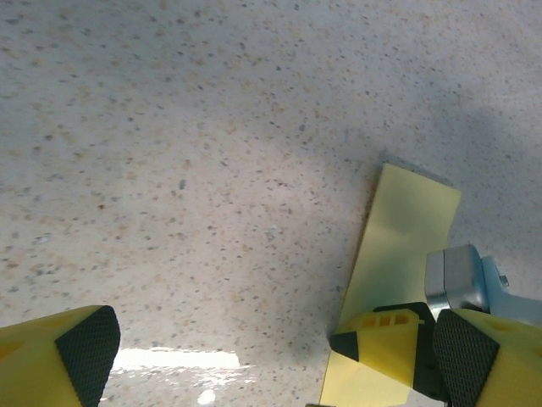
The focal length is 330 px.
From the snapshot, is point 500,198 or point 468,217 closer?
point 468,217

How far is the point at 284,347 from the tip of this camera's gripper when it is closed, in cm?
14.5

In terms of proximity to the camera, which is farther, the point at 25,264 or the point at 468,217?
the point at 468,217

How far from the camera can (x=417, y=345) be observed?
0.210m

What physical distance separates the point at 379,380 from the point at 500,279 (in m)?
0.170

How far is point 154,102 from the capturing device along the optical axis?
169mm

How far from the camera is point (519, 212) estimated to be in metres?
0.359

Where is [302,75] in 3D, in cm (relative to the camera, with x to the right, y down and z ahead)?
(2.0, -8.1, 21.0)

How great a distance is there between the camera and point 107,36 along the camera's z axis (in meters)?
0.156

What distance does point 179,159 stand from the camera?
17.8 centimetres

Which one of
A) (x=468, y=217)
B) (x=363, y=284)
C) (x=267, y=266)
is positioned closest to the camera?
(x=267, y=266)

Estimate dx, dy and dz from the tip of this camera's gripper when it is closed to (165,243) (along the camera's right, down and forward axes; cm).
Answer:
(-5.8, -1.2, 8.5)

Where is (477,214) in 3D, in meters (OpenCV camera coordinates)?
(0.201, 0.011, 0.319)

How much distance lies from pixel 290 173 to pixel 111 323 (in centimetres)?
14.4

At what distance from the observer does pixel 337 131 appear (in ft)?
0.746

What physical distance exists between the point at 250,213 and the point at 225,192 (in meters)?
0.020

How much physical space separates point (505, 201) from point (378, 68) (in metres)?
0.218

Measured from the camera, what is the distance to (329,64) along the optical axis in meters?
0.218

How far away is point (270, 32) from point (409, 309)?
20.2 cm

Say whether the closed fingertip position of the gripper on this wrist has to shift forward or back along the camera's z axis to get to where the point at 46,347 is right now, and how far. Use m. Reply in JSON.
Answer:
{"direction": "back", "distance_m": 0.026}

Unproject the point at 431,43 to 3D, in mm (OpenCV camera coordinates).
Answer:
(130, -129, 264)

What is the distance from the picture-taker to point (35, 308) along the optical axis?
15.2 centimetres

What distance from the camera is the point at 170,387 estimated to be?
18.7cm

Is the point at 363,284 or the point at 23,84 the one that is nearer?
the point at 23,84

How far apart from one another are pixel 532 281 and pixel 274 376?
0.352 metres

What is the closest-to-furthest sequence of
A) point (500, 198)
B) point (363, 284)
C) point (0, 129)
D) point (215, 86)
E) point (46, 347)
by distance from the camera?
point (46, 347) → point (0, 129) → point (215, 86) → point (363, 284) → point (500, 198)

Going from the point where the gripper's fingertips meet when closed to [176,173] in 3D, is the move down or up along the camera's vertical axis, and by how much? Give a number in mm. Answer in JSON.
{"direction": "up", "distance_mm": 50}
